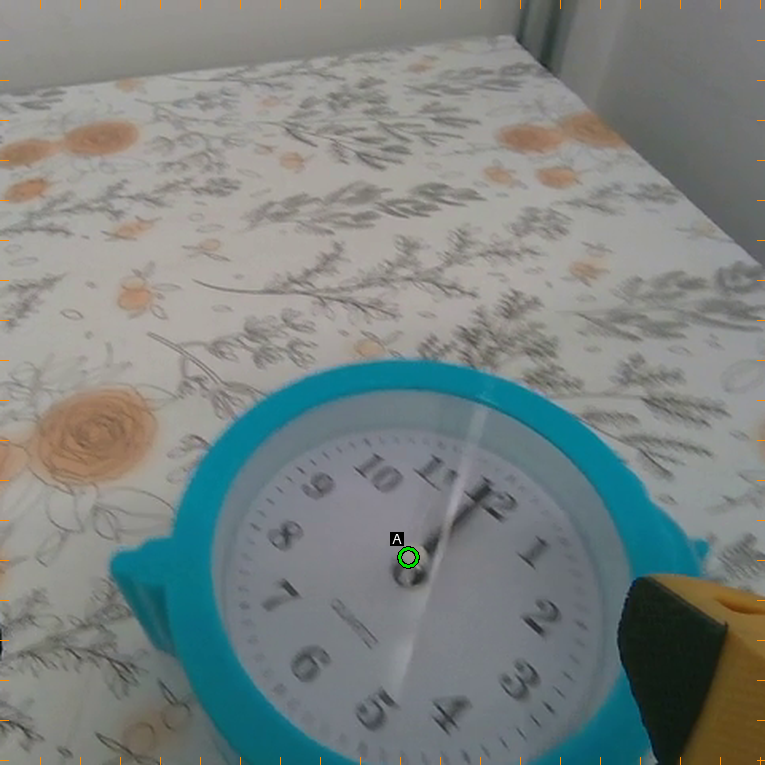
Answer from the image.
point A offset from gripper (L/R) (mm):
22 to the right
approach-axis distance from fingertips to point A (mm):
39
